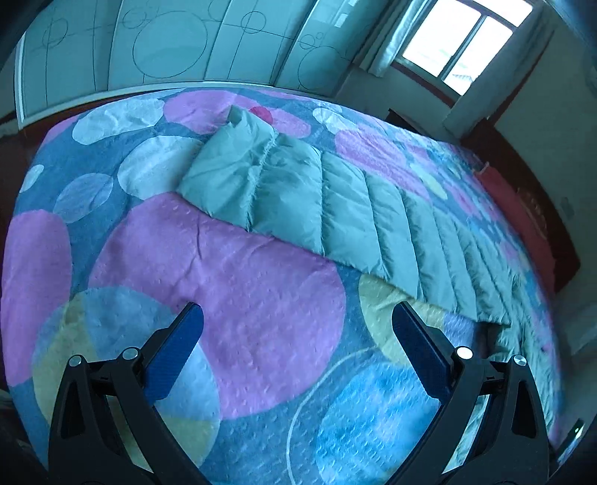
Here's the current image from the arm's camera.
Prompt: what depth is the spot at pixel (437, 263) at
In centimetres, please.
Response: Depth: 20.4 cm.

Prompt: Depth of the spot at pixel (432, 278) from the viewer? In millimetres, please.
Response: About 187 mm.

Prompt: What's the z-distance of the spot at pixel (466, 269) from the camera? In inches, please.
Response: It's roughly 9.1 in from the lens.

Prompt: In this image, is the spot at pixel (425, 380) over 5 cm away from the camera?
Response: Yep.

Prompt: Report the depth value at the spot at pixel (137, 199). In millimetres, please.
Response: I'd say 125 mm.

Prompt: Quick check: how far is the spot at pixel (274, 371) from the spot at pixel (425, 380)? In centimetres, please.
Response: Straight line: 7.4 cm.

